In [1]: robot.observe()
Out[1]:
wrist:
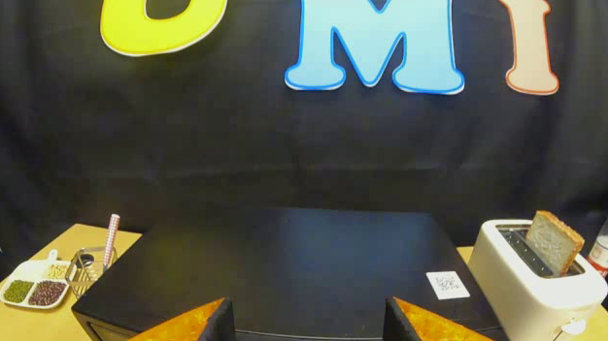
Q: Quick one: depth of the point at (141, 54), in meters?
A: 0.493 m
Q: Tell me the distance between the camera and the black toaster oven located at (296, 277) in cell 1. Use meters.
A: 0.234 m
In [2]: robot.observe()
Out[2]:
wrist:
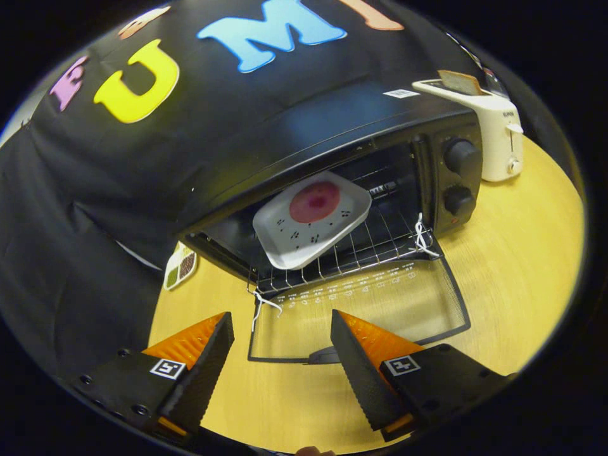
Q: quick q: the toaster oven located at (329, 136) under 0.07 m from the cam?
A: nope
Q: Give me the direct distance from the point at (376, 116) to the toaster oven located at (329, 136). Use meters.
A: 0.051 m
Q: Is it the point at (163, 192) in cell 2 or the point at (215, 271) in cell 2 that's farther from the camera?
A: the point at (163, 192) in cell 2
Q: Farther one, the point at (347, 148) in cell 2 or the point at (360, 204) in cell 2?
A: the point at (360, 204) in cell 2
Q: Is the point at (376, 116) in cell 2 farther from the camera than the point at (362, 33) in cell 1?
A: nope
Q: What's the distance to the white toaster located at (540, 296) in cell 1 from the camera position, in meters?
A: 0.220 m
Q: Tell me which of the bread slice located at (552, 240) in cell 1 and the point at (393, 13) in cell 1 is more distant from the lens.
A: the point at (393, 13) in cell 1
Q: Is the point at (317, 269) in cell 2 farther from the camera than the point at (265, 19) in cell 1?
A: nope
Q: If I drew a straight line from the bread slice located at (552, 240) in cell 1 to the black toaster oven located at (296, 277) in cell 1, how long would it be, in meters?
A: 0.316 m
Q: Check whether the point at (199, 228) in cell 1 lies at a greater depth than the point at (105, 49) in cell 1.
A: nope
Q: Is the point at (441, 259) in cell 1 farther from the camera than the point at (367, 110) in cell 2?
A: yep
